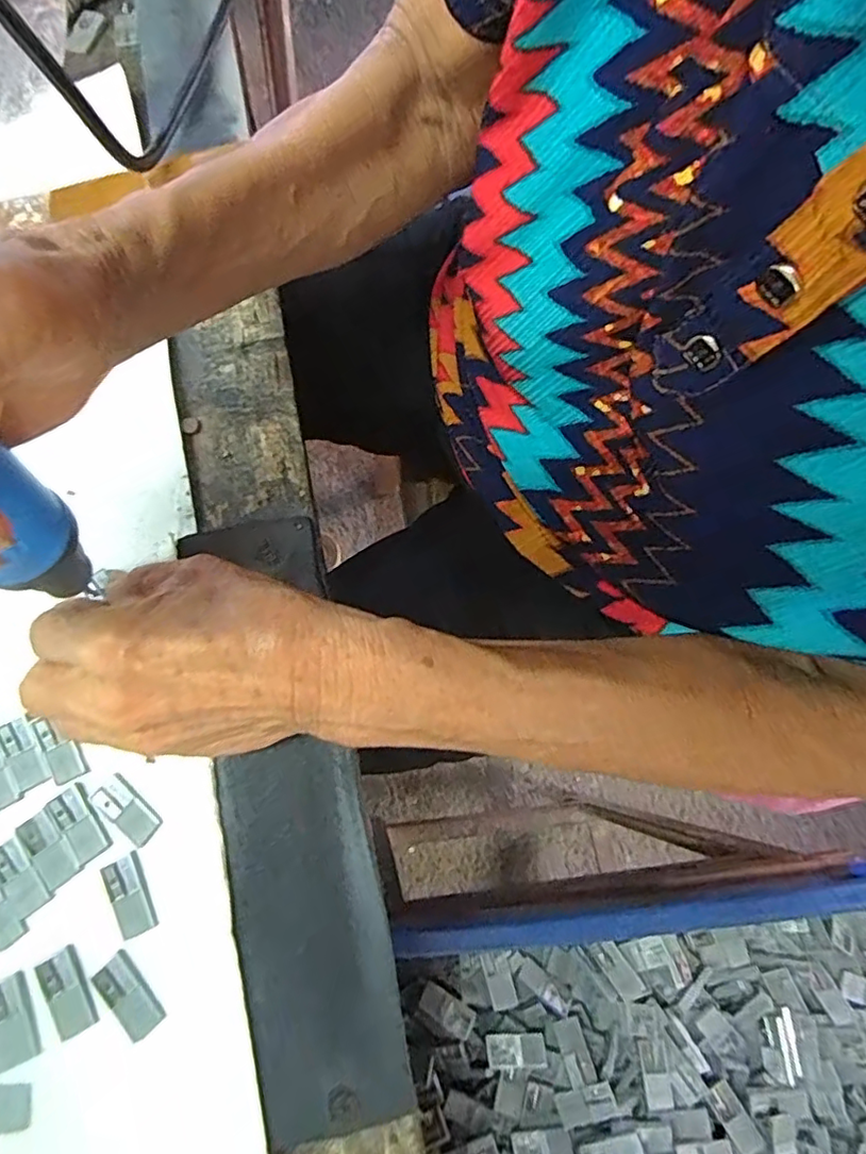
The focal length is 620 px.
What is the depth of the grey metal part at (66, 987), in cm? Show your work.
Edge pixels: (53, 956), (82, 1032)
Actual span: about 2.9 cm
Span in the image = sqrt((82 - 53)^2 + (1032 - 956)^2) = 81 px
Depth = focal length * actual span / span in the image = 620 * 2.9 / 81 = 22.2 cm
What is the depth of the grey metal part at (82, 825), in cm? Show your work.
Edge pixels: (61, 793), (99, 855)
Actual span: about 2.8 cm
Span in the image = sqrt((99 - 61)^2 + (855 - 793)^2) = 73 px
Depth = focal length * actual span / span in the image = 620 * 2.8 / 73 = 23.8 cm
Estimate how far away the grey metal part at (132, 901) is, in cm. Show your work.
Edge pixels: (117, 859), (142, 935)
Actual span: about 2.9 cm
Span in the image = sqrt((142 - 117)^2 + (935 - 859)^2) = 80 px
Depth = focal length * actual span / span in the image = 620 * 2.9 / 80 = 22.5 cm
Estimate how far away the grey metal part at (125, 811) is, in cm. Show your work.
Edge pixels: (99, 784), (152, 838)
Actual span: about 2.9 cm
Span in the image = sqrt((152 - 99)^2 + (838 - 784)^2) = 76 px
Depth = focal length * actual span / span in the image = 620 * 2.9 / 76 = 23.7 cm
